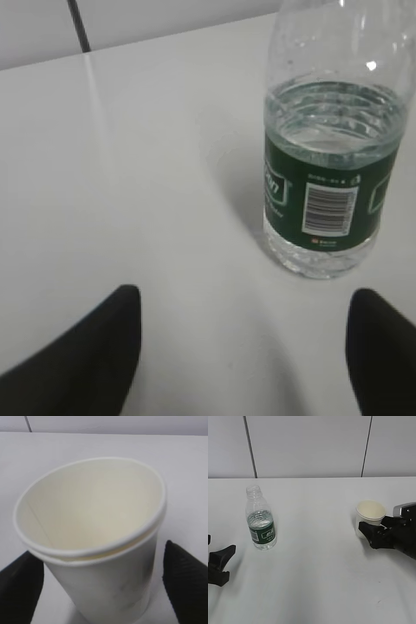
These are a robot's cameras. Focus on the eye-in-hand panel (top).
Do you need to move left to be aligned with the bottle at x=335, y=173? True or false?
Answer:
false
